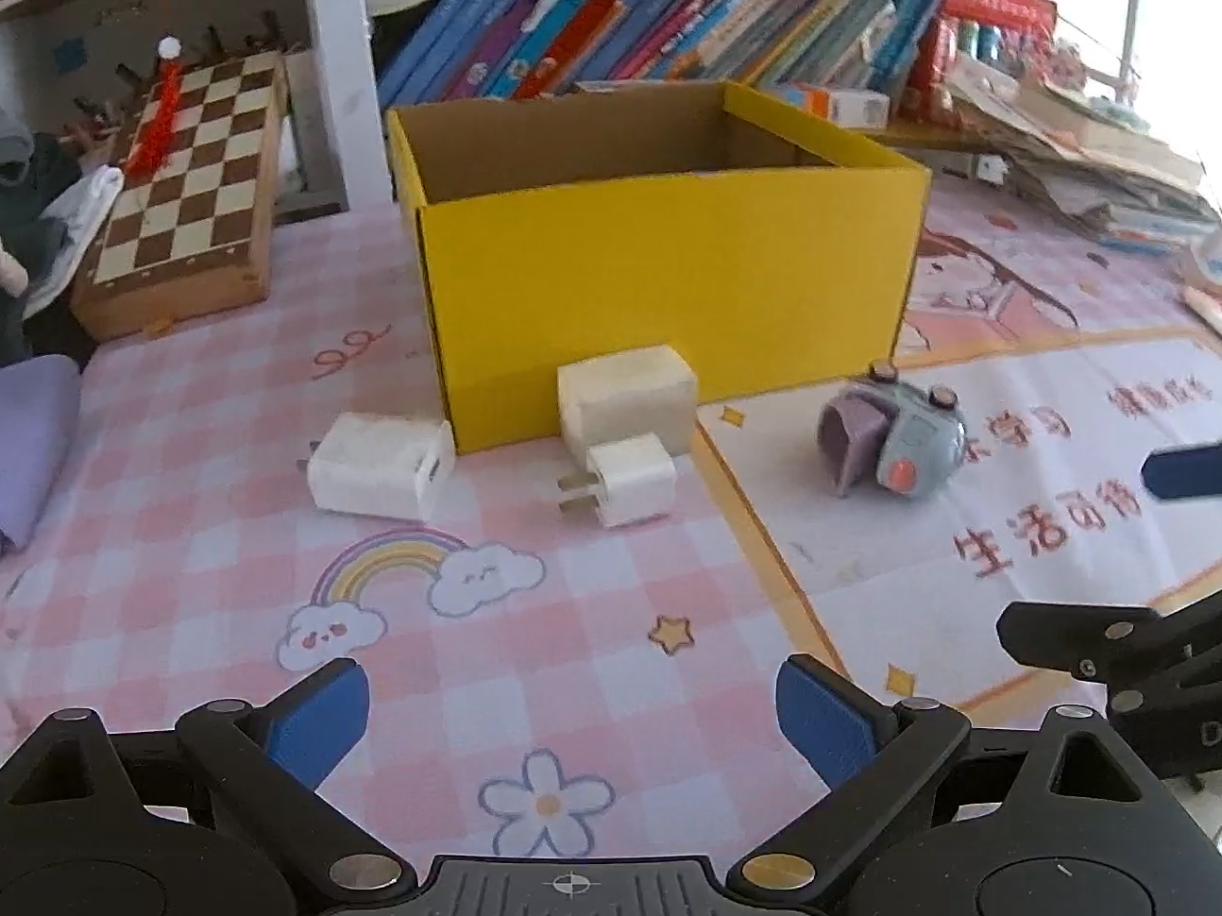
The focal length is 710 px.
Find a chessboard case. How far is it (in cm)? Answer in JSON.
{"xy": [195, 194], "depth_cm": 42.6}
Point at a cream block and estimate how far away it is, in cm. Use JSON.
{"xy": [627, 401], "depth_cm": 28.4}
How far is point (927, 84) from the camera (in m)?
0.653
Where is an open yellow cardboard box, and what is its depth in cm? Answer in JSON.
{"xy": [668, 260], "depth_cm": 27.6}
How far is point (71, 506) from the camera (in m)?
0.300
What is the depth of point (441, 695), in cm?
22.7
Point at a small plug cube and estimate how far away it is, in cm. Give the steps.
Pixel: (630, 482)
Endpoints: (582, 491), (676, 470)
Size in pixels = sqrt((676 - 582)^2 + (491 - 470)^2) = 96 px
Real size ≈ 3.7 cm
Distance = focal length * real size / size in pixels = 710 * 3.7 / 96 = 27.4 cm
